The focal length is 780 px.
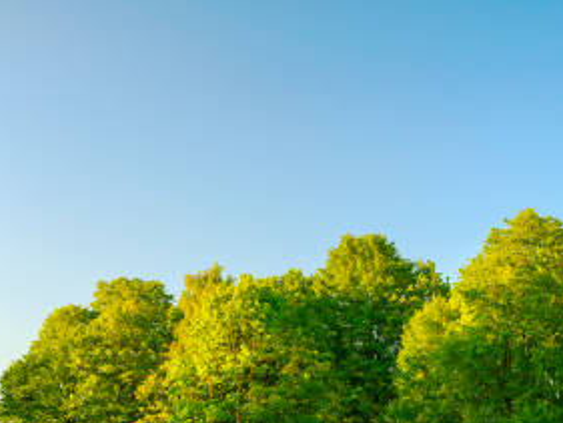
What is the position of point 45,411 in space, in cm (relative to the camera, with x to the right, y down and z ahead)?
(-1462, 1239, 4624)

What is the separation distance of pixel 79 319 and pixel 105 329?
6.93 m

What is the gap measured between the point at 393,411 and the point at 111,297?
22.3 meters

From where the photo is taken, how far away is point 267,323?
39.5m

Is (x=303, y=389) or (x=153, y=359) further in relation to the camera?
(x=153, y=359)

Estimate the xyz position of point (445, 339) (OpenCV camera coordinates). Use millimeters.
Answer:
(7561, 5979, 36177)

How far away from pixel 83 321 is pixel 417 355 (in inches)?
994

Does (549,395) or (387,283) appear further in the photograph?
(387,283)

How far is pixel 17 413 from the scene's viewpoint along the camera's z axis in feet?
154

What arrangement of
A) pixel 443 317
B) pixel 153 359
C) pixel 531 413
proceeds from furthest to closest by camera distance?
pixel 153 359 → pixel 443 317 → pixel 531 413

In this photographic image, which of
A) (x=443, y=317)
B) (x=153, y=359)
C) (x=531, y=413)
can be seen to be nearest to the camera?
(x=531, y=413)

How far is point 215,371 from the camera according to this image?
38147mm

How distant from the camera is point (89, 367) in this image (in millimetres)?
45533

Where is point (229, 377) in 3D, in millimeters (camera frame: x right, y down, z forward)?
(-2601, 8316, 38083)

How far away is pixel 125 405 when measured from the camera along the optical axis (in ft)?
149

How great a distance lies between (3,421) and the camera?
154ft

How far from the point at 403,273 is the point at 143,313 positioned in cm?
1644

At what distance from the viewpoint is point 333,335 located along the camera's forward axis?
141 feet

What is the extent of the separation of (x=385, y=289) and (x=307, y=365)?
839cm

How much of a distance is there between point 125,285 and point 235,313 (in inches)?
554

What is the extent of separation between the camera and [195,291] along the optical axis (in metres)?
49.1

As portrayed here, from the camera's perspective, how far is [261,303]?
3993cm
